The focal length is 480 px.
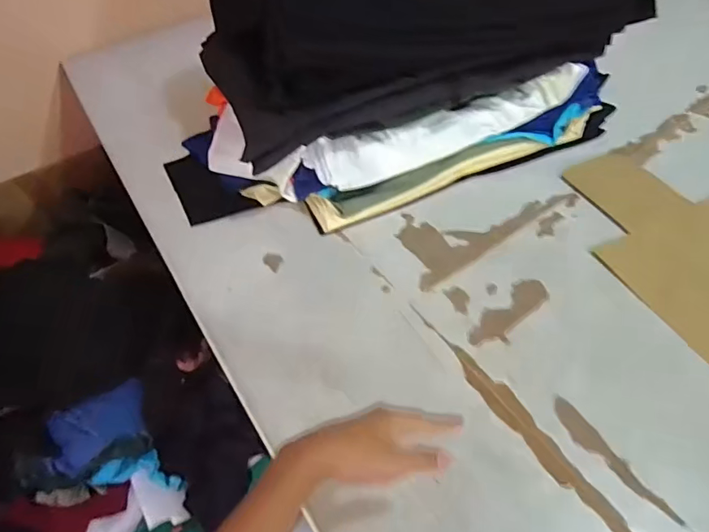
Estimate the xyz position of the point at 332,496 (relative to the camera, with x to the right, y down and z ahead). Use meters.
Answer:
(-0.019, 0.215, 0.475)

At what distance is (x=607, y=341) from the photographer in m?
0.533

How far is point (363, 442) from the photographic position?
0.367m

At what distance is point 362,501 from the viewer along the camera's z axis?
472mm

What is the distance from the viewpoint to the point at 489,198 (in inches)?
28.93

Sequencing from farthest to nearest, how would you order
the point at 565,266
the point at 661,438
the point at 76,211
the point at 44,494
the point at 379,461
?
the point at 76,211, the point at 44,494, the point at 565,266, the point at 661,438, the point at 379,461

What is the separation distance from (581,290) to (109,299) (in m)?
0.740

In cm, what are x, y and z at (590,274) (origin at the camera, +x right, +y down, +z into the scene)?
(30.8, 1.1, 59.8)

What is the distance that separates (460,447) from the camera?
49.3cm

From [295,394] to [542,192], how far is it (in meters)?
0.484

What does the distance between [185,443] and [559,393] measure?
0.626m

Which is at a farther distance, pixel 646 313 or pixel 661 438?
pixel 646 313

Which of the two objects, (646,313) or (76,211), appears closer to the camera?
(646,313)

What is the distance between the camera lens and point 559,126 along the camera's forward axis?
74.9cm

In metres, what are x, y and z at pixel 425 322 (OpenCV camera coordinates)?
(0.089, 0.066, 0.585)

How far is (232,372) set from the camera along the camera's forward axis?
56.6 centimetres

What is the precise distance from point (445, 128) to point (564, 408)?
41.3 cm

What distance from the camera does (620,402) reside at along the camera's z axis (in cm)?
49.9

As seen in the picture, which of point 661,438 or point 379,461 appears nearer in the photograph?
point 379,461

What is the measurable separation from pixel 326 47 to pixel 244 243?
0.945 feet

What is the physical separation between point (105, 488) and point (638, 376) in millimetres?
824

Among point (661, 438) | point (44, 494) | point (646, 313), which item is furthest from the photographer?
point (44, 494)

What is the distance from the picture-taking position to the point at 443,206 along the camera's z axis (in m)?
0.719
